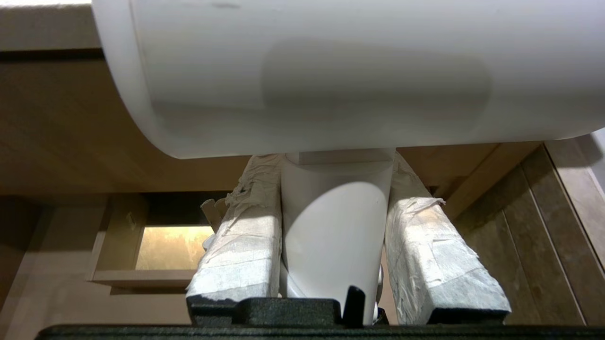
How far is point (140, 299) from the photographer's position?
55.8 cm

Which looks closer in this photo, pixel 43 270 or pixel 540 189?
pixel 540 189

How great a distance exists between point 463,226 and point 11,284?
843mm

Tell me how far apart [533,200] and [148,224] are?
2.118 feet

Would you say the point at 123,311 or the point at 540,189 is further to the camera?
the point at 123,311

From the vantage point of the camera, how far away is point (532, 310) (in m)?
0.386

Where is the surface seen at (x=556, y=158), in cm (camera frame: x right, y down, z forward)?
(28.7, -1.2, 35.2)

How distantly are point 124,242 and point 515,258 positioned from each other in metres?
0.626

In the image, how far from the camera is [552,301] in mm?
354

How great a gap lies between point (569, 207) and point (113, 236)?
645 mm

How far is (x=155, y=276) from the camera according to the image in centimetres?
47.3

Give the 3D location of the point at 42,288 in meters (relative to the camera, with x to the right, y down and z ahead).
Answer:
(-0.499, 0.226, 0.569)

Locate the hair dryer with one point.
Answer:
(331, 71)

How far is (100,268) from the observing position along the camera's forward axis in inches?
19.10

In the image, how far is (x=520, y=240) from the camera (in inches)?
16.05

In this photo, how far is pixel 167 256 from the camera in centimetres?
58.4

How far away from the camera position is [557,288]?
346 mm

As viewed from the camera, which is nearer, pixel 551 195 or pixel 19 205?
pixel 551 195
